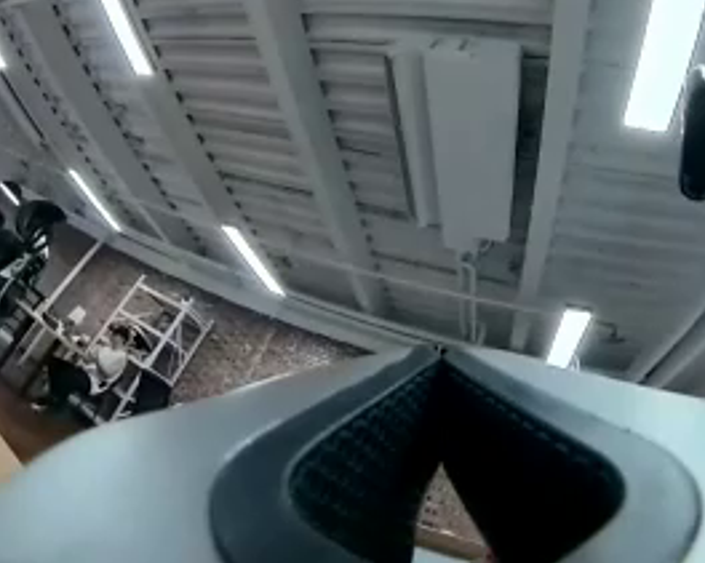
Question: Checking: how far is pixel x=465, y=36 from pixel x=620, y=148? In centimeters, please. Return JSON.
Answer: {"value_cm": 116.8}

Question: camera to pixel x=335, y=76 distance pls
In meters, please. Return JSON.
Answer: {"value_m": 2.448}

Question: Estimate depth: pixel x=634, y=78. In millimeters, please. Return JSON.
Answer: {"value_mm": 1103}

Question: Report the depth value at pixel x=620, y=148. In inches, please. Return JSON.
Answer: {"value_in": 76.4}

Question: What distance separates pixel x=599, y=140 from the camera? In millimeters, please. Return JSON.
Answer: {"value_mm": 1966}

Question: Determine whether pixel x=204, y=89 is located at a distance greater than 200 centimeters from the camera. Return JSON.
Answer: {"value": true}

